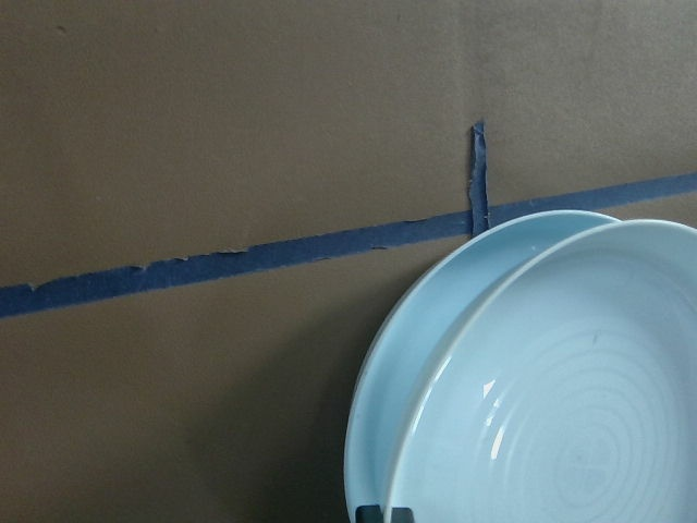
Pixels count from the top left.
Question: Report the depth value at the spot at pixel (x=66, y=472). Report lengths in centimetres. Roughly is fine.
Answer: Maybe 18 cm.

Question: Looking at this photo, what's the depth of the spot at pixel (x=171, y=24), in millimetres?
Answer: Looks like 168 mm.

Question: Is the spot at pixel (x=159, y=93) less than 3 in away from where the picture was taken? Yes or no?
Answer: no

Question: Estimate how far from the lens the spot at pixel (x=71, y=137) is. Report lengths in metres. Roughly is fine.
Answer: Estimated at 0.16 m.

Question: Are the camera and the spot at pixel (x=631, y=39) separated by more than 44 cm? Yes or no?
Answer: no

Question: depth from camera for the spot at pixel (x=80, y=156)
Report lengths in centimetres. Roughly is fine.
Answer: Around 16 cm.

